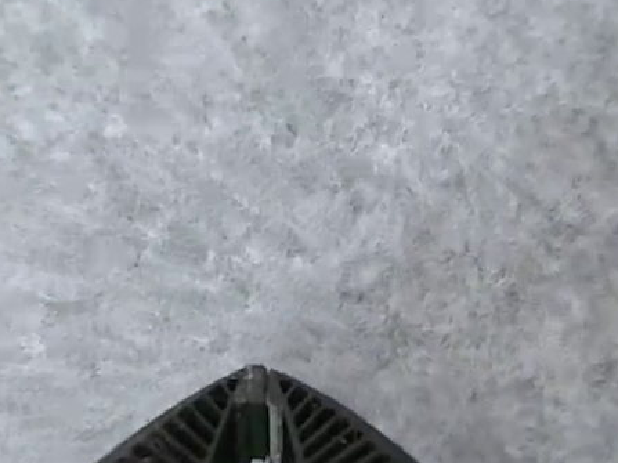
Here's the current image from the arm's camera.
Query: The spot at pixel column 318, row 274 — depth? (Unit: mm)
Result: 132 millimetres
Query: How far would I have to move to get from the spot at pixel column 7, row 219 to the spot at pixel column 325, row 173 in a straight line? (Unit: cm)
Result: 6.6 centimetres
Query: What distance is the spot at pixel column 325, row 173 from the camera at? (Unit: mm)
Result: 131 millimetres
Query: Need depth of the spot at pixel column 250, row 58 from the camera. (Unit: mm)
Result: 128 millimetres
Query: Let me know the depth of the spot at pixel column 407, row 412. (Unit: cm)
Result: 13.6 centimetres
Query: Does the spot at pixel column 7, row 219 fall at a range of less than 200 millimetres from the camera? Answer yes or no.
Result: Yes
